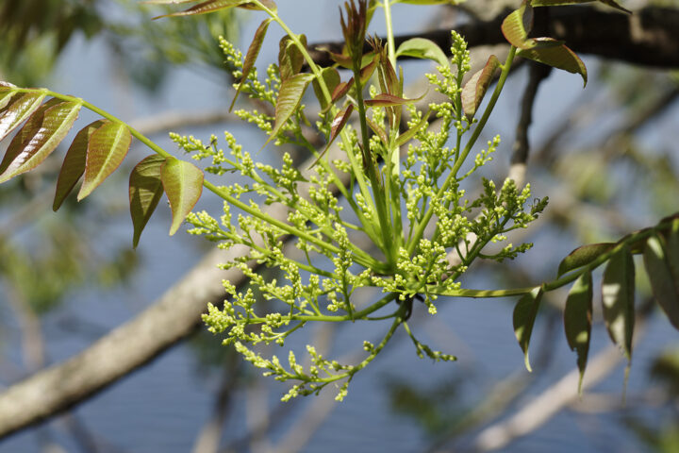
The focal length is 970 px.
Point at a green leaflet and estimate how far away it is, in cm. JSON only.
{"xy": [579, 320], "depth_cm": 36.7}
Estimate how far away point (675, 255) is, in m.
0.34
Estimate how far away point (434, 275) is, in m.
0.39
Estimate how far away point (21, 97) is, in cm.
38.4
